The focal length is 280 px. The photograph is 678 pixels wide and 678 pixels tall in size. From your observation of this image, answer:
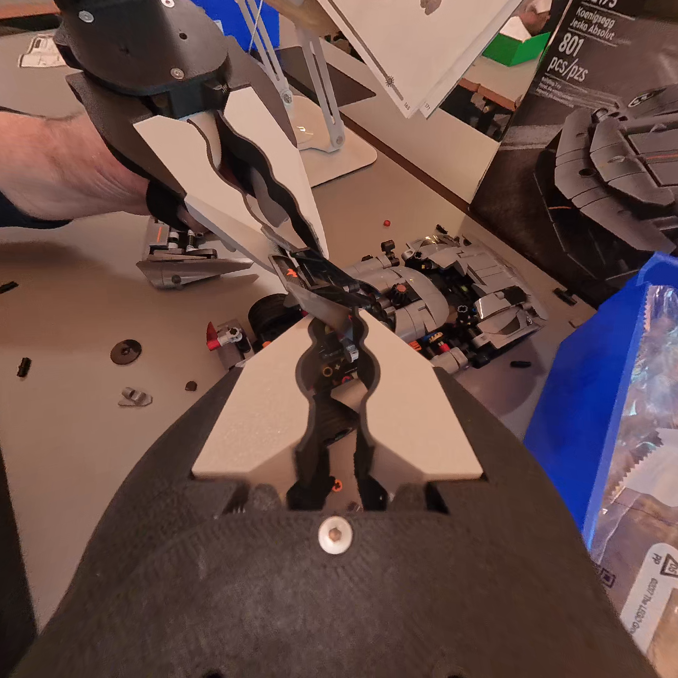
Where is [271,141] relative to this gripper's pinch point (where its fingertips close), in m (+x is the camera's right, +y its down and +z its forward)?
(-0.038, -0.094, 0.004)

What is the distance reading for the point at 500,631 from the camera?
4.0 cm

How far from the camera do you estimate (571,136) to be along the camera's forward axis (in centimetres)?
24.9

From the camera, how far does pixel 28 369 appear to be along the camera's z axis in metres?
0.237

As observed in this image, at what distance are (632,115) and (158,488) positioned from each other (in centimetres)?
36.2

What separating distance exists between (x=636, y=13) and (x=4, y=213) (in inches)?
18.47

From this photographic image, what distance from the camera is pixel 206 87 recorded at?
149 mm

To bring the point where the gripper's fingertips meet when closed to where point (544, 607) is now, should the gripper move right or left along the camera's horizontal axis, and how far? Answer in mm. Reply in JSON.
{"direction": "right", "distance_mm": 30}

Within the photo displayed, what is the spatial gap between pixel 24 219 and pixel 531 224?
0.466m

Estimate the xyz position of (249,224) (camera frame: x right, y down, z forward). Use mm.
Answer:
(-45, -58, 143)

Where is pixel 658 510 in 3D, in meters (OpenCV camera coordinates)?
(0.132, 0.071, 0.117)

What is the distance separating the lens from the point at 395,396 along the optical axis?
83 mm

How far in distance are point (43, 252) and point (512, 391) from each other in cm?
48.5

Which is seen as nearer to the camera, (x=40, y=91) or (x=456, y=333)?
(x=456, y=333)

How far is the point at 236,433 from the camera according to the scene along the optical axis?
2.82 inches

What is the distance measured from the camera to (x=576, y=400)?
0.179 meters

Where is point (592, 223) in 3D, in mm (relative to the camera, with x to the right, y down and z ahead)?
(238, -108, 267)

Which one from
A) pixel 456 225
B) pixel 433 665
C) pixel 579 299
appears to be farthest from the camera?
pixel 456 225

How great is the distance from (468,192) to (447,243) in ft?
0.572

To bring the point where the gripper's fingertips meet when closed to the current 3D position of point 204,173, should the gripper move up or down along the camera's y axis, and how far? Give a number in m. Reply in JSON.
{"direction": "up", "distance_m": 0.067}

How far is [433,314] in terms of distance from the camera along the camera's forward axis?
20.4 cm

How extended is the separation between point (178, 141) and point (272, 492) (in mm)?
166

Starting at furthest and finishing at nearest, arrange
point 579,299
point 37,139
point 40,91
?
1. point 40,91
2. point 579,299
3. point 37,139

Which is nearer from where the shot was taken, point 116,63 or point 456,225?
point 116,63

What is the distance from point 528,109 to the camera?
26.5 centimetres

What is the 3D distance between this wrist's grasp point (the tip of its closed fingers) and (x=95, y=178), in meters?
0.182

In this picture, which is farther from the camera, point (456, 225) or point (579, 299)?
point (456, 225)
